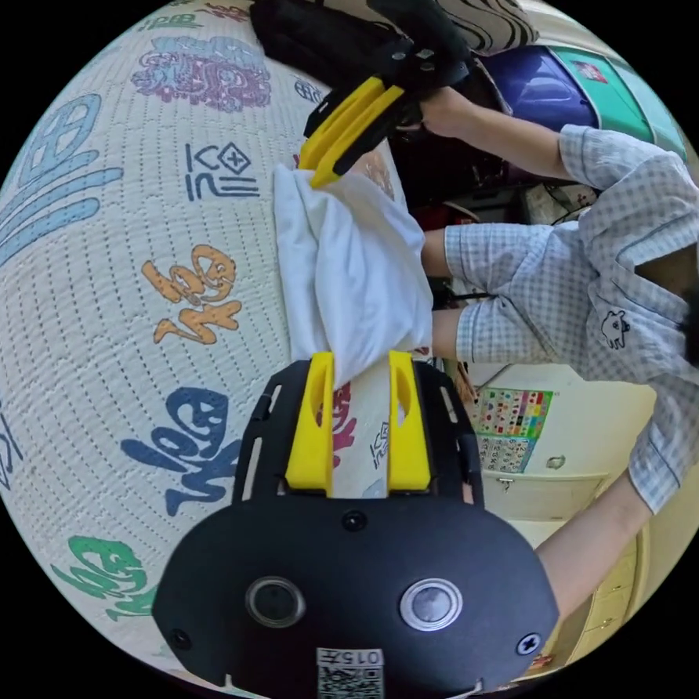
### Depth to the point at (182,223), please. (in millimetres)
About 99mm from the camera.

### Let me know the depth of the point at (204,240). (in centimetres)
11cm, roughly.

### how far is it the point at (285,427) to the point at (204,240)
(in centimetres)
It's about 12cm.

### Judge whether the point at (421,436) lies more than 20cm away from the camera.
no

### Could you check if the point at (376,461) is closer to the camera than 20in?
yes

